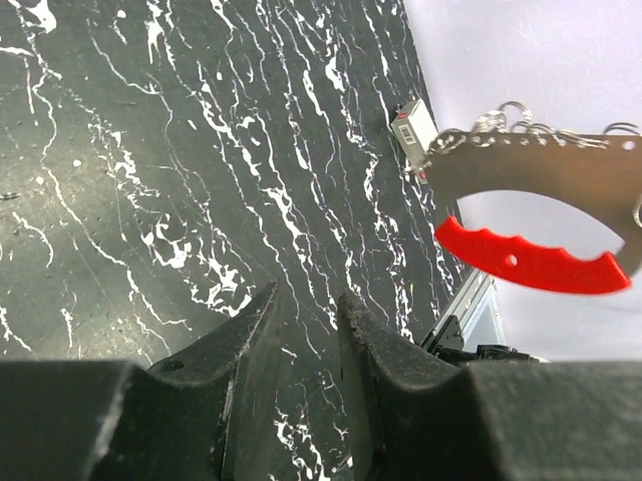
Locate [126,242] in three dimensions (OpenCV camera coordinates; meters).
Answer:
(-0.143, -0.001, 0.300)

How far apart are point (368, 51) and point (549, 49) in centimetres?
27.4

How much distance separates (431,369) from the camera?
0.234 ft

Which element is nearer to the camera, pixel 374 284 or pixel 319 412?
pixel 319 412

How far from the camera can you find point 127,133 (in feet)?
0.998

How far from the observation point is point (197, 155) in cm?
34.7

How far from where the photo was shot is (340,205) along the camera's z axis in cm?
48.6

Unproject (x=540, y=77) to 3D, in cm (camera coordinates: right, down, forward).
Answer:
(34.7, -25.4, 59.7)

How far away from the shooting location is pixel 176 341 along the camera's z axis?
32.5 centimetres

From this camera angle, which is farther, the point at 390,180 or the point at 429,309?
the point at 429,309

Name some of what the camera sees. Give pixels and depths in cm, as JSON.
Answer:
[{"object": "white wall", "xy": [522, 50], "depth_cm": 59.5}]

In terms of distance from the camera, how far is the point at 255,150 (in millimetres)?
394

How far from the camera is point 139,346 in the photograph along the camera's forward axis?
0.304m

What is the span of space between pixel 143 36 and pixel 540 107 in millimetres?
581

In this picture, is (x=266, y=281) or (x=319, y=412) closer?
(x=266, y=281)

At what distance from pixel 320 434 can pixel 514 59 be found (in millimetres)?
610

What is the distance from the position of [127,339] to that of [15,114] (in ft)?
0.562

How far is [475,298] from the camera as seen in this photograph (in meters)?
0.779
